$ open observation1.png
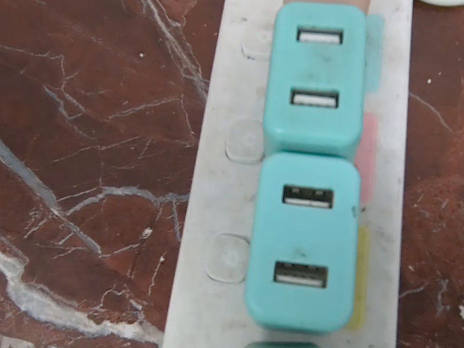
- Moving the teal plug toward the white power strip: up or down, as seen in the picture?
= down
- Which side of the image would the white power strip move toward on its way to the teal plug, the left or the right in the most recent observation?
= right
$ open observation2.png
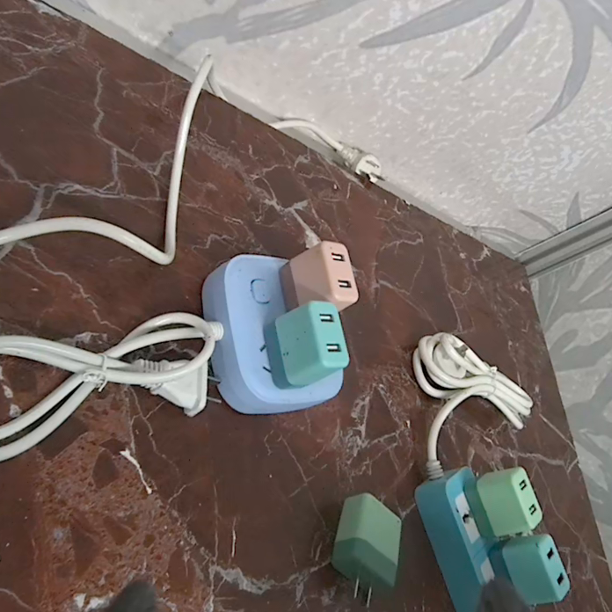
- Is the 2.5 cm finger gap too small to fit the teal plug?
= yes
